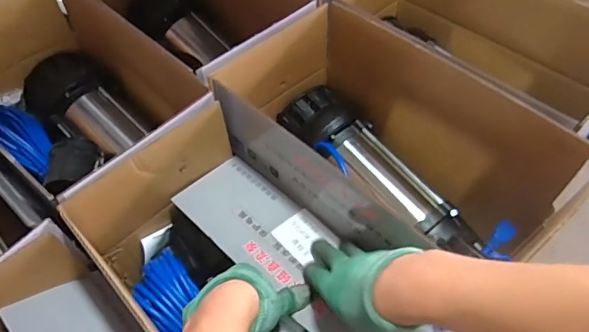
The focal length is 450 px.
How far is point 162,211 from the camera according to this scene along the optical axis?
0.609 m

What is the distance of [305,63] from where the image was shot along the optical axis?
717 millimetres

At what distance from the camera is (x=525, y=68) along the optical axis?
2.492 ft

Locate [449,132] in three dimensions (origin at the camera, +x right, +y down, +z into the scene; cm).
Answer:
(22.7, -4.9, 67.1)

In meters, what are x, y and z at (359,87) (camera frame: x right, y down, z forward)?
(0.105, -0.128, 0.740)

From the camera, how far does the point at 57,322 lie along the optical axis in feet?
1.552

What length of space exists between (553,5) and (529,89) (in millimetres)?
143

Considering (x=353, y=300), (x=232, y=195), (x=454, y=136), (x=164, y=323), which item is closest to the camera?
(x=353, y=300)

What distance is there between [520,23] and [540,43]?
1.72 inches

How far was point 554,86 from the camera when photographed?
0.736 m

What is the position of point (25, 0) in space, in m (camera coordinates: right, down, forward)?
(-0.441, -0.270, 0.727)

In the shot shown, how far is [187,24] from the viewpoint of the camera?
2.858 ft

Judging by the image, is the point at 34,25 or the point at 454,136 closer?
the point at 454,136

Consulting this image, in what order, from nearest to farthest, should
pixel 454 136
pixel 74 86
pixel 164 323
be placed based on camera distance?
1. pixel 164 323
2. pixel 454 136
3. pixel 74 86

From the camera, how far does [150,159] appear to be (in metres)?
0.532

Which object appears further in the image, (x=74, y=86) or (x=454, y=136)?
(x=74, y=86)

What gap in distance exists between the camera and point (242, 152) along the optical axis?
640mm

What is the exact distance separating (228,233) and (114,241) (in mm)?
142

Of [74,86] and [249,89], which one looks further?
[74,86]

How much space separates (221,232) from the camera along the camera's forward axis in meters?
0.563

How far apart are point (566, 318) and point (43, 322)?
47.3 centimetres

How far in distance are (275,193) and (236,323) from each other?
10.00 inches

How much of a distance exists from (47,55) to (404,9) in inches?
25.91
